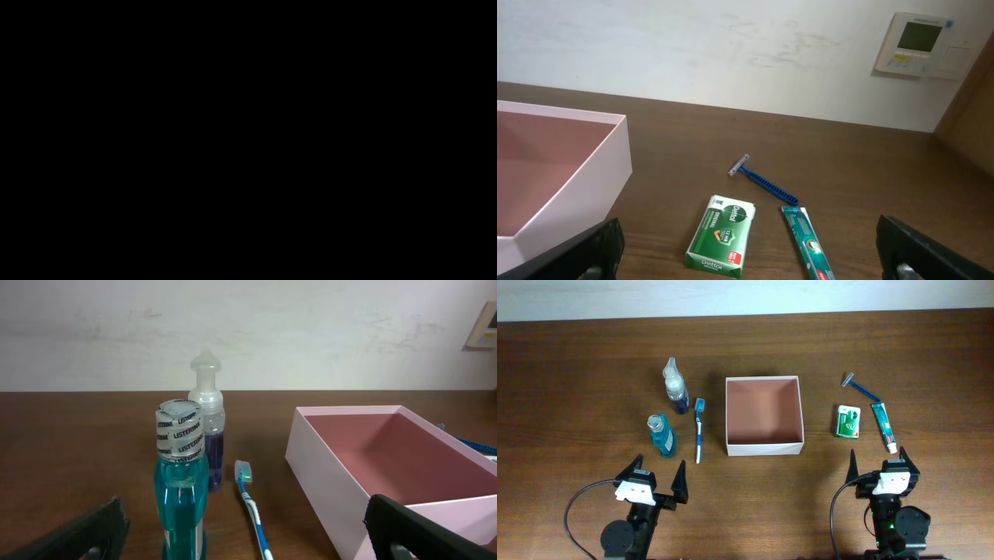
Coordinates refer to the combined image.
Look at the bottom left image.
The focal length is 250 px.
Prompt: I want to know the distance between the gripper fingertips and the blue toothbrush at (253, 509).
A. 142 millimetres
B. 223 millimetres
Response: B

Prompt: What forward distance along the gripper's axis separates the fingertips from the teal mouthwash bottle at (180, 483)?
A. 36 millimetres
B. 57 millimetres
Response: B

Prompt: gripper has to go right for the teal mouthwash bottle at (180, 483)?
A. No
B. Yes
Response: A

